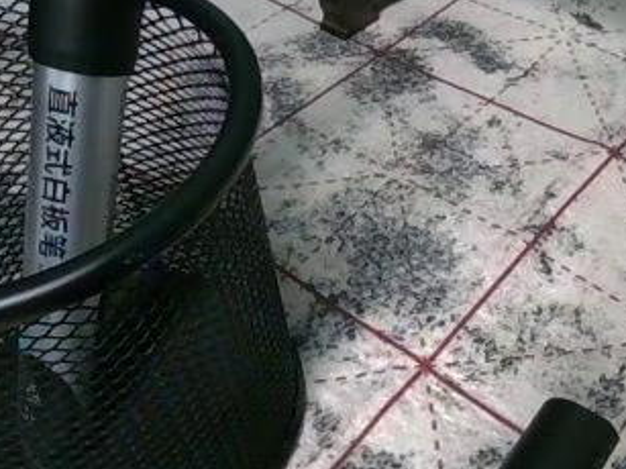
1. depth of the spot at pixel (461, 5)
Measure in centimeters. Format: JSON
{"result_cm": 31.8}
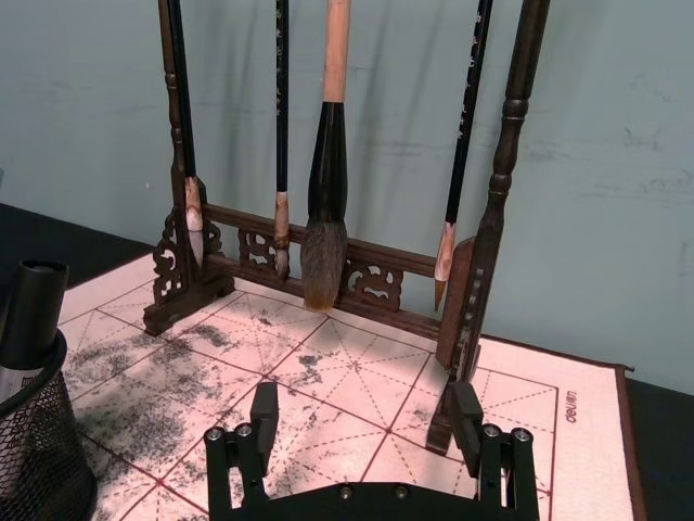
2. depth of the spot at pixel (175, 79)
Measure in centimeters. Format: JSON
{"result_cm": 30.0}
